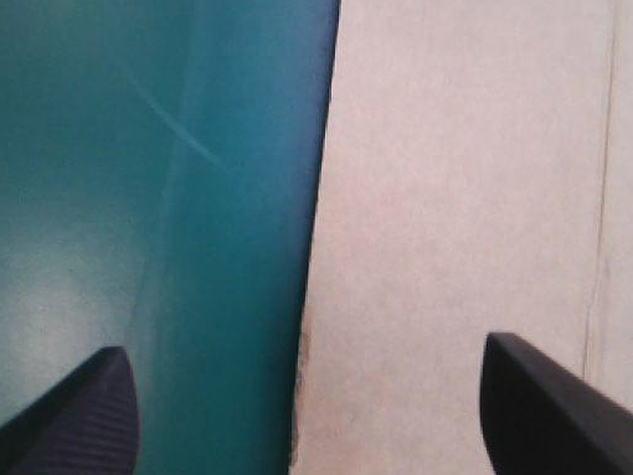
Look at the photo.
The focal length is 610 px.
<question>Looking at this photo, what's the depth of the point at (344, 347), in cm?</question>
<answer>21.3 cm.</answer>
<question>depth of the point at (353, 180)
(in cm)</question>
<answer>21.8 cm.</answer>
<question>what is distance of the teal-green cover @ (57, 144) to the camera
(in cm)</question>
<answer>21.4 cm.</answer>
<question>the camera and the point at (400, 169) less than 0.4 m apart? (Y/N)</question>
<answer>Y.</answer>
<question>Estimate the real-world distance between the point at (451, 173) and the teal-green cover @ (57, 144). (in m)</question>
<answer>0.140 m.</answer>
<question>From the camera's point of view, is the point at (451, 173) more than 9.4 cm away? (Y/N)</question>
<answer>Y.</answer>
